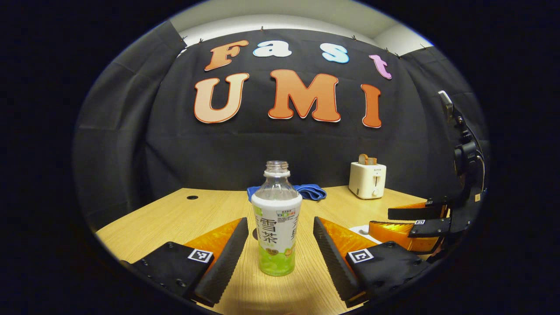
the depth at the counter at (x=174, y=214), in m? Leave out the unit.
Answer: 0.325
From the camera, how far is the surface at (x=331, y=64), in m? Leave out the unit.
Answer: 0.575
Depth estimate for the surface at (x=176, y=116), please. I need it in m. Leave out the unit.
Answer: 0.552
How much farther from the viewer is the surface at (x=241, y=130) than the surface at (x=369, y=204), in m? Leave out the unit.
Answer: 0.162
